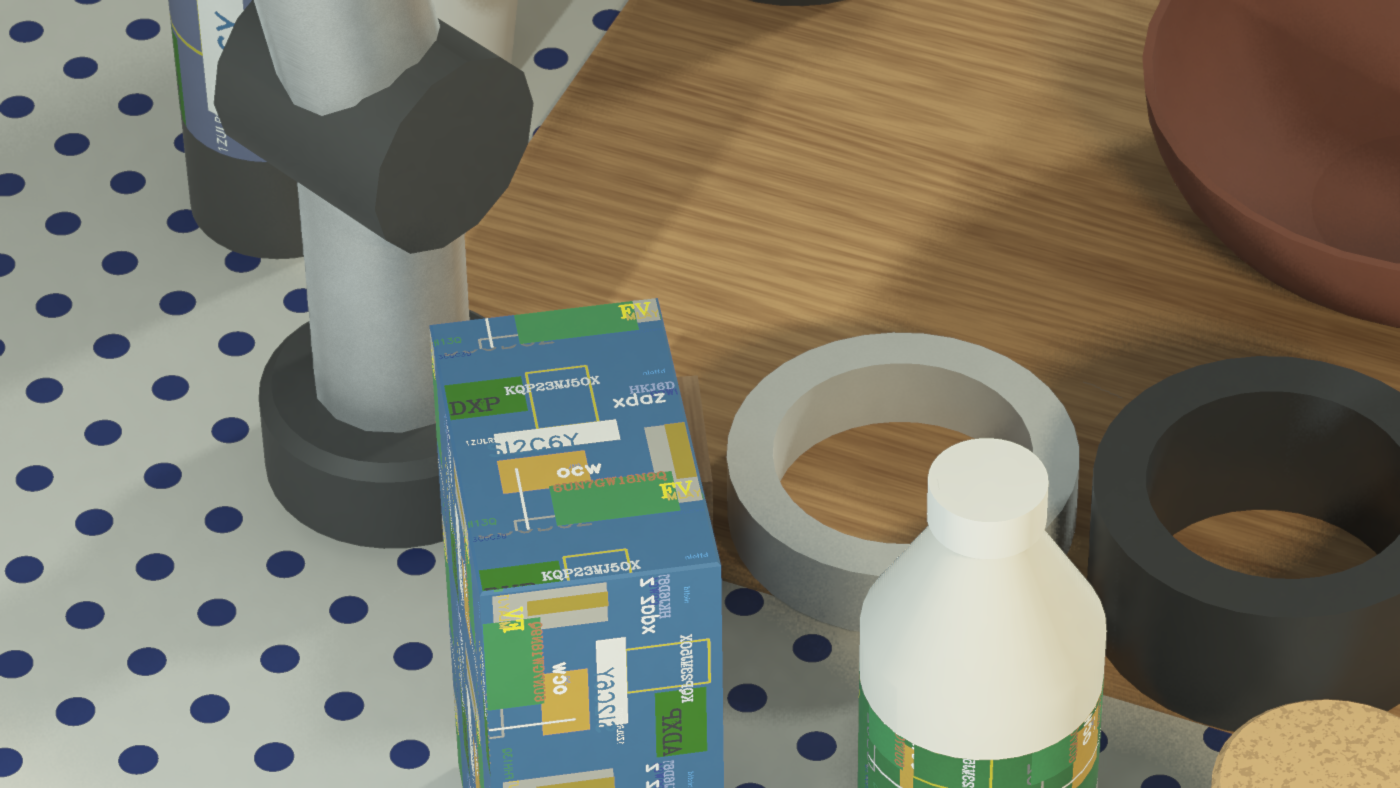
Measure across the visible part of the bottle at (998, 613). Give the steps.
Real span ≈ 6.2 cm
Opposite edges: (861, 613), (1103, 613)
Span in pixels = 1103 - 861 = 242 px
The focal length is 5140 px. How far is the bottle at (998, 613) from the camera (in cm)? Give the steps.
Depth = focal length × real span / span in pixels = 5140 × 6.2 / 242 = 131.7 cm
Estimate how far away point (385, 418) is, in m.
1.489
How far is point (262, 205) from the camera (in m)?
1.587
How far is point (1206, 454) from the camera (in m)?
1.493
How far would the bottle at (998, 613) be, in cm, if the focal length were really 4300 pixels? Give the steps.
Depth = focal length × real span / span in pixels = 4300 × 6.2 / 242 = 110.2 cm
